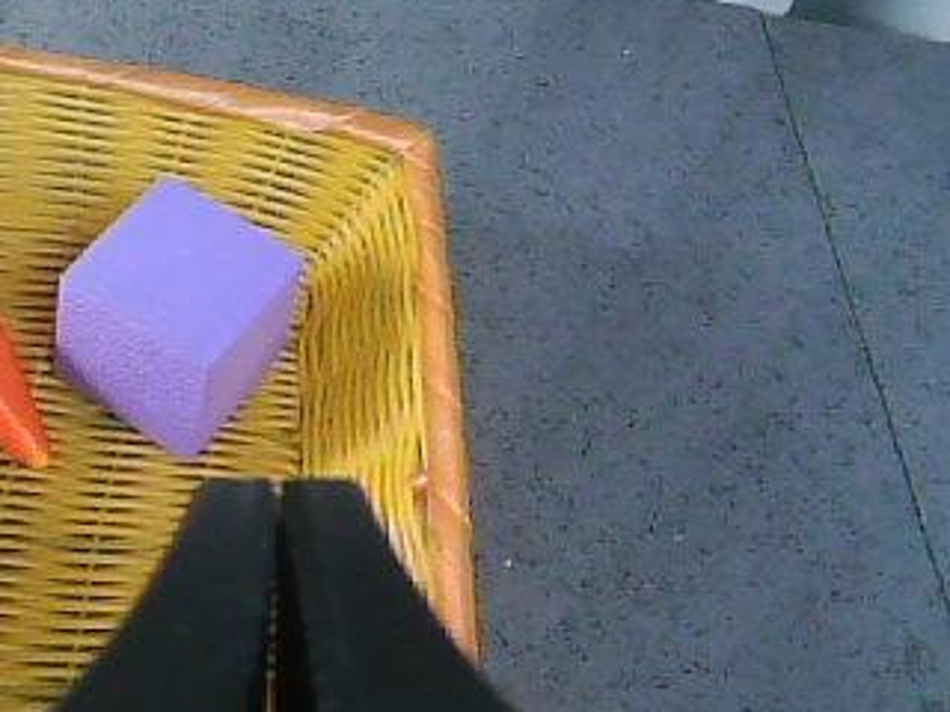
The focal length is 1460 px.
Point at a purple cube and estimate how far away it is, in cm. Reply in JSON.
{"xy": [176, 301], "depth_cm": 47.5}
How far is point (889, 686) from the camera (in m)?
0.52
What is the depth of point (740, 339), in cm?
61.1
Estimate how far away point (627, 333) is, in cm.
60.1
